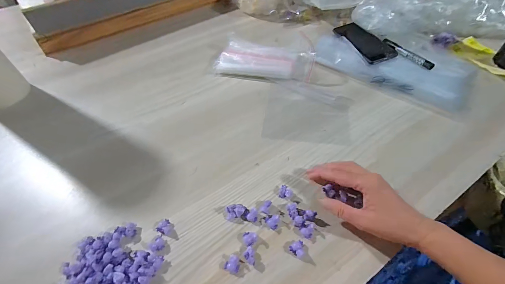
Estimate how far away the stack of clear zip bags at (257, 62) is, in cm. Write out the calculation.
Edge pixels: (219, 56), (312, 64)
Actual size across the line of sight ~ 20.6 cm
Size in pixels = sqrt((312 - 219)**2 + (64 - 56)**2) = 93 px
Focal length ~ 250 px
Depth = focal length * actual size / size in pixels = 250 * 20.6 / 93 = 55.4 cm
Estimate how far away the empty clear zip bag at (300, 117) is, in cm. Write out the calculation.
Edge pixels: (265, 114), (349, 121)
Actual size across the line of sight ~ 16.2 cm
Size in pixels = sqrt((349 - 265)**2 + (121 - 114)**2) = 84 px
Depth = focal length * actual size / size in pixels = 250 * 16.2 / 84 = 48.2 cm
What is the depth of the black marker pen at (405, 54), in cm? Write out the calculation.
Edge pixels: (382, 40), (433, 67)
Actual size across the line of sight ~ 13.2 cm
Size in pixels = sqrt((433 - 382)**2 + (67 - 40)**2) = 58 px
Depth = focal length * actual size / size in pixels = 250 * 13.2 / 58 = 56.9 cm
